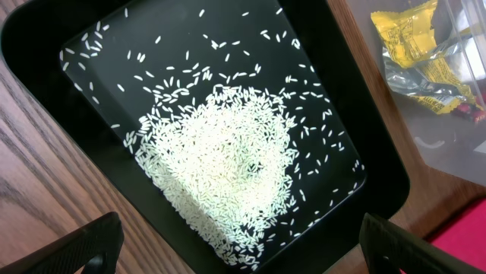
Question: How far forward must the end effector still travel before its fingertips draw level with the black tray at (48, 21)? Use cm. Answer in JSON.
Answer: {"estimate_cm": 9.0}

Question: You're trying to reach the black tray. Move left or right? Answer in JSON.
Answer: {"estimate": "left"}

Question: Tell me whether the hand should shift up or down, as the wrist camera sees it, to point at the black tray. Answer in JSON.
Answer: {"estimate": "up"}

